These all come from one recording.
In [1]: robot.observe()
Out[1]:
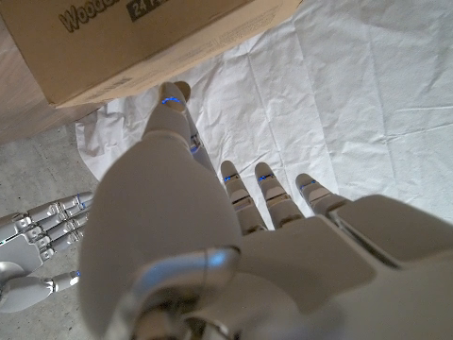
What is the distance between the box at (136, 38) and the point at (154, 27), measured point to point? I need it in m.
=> 0.014 meters
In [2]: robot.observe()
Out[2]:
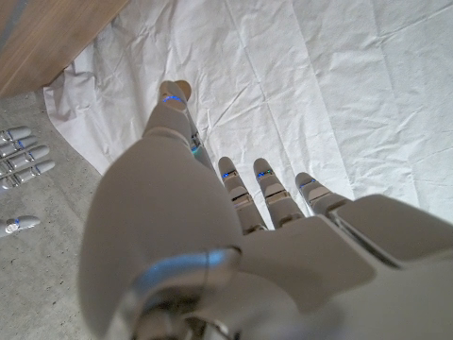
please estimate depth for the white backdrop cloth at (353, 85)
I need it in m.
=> 0.499 meters
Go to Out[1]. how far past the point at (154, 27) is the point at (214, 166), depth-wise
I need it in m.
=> 0.569 meters
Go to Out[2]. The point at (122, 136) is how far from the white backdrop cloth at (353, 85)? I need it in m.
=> 0.709 meters
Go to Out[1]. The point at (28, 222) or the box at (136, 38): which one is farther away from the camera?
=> The point at (28, 222)
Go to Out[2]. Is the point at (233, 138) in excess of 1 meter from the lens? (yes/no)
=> No
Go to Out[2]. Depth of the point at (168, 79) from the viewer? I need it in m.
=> 0.595 meters
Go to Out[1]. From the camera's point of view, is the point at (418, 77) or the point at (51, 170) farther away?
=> The point at (51, 170)
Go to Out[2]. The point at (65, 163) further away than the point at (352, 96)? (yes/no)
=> Yes
